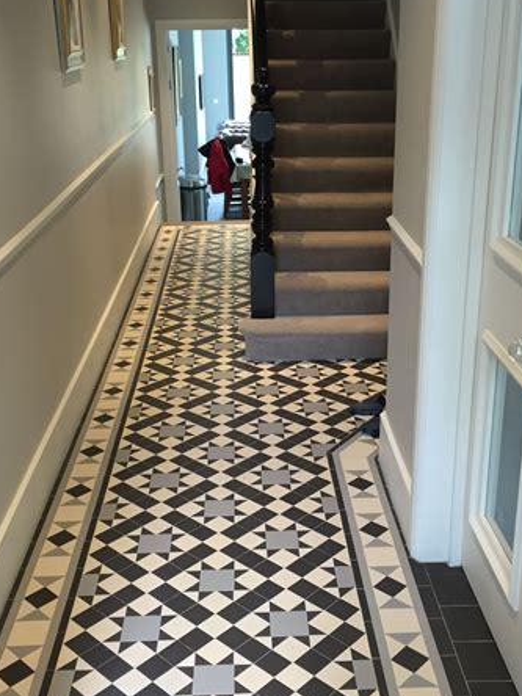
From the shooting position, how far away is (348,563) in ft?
8.28

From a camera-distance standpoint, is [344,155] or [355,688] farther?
[344,155]

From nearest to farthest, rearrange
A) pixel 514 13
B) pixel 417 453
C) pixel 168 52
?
pixel 514 13, pixel 417 453, pixel 168 52

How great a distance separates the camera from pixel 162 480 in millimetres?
3031

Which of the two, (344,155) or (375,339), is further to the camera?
(344,155)

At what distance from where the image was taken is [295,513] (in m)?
2.80

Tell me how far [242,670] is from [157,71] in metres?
6.60

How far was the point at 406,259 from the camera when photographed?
8.56 feet

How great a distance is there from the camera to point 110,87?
4.76 metres

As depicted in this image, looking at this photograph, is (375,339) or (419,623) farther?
(375,339)

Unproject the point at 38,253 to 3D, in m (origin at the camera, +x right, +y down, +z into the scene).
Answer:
(-0.79, -0.33, 2.92)

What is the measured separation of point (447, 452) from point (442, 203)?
72 centimetres

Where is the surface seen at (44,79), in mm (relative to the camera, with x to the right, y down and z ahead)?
(-800, -994, 3061)

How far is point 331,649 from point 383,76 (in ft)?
13.0

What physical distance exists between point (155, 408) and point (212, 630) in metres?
1.53

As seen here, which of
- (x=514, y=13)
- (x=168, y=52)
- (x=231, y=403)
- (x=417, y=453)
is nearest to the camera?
(x=514, y=13)

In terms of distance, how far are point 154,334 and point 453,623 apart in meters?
2.74

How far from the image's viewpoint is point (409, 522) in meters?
2.53

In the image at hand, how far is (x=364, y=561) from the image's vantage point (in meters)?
2.52

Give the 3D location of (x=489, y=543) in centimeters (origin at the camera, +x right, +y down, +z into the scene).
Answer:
(61, 52, 220)

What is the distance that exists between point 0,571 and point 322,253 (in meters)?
2.68

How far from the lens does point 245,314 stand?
4.88 metres

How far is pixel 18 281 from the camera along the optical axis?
2.63m
